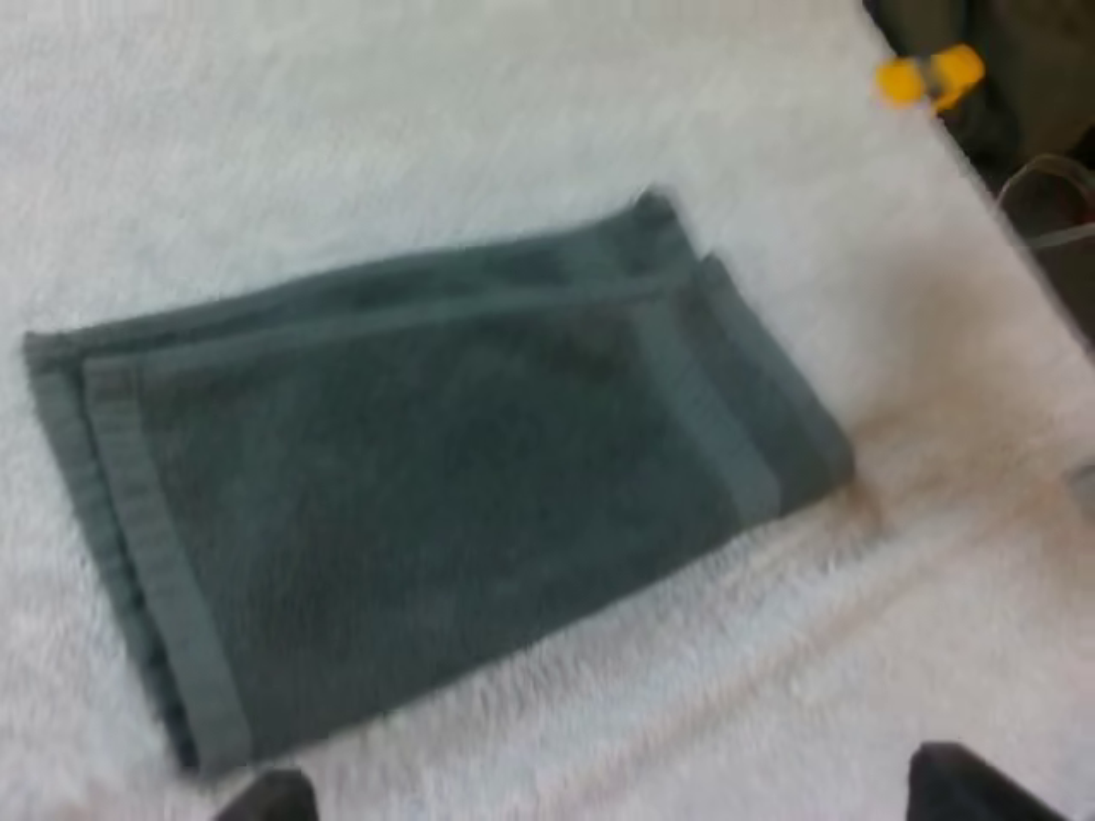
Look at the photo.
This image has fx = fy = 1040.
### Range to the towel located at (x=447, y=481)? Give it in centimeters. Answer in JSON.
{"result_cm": 35.5}

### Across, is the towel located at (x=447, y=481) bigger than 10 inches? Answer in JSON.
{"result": false}

